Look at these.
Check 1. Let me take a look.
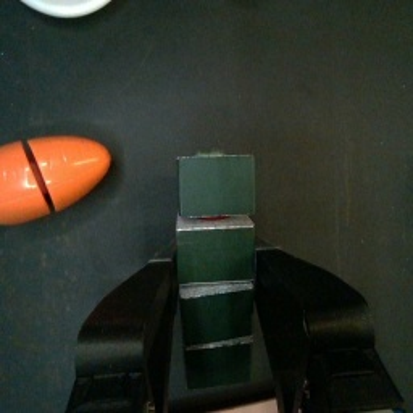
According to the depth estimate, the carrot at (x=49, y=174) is 0.152 metres from the camera.
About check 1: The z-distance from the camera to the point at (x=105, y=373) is 0.069 metres.
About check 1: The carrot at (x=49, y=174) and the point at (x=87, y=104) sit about 0.051 metres from each other.
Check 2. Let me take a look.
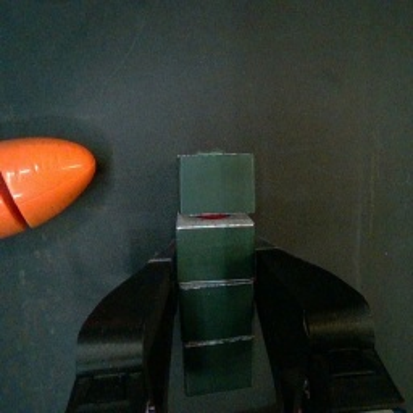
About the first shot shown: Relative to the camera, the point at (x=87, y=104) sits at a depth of 0.181 metres.
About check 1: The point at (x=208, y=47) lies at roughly 0.192 metres from the camera.
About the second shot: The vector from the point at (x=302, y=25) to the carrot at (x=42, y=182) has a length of 0.172 metres.
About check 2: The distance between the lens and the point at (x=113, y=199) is 0.160 metres.
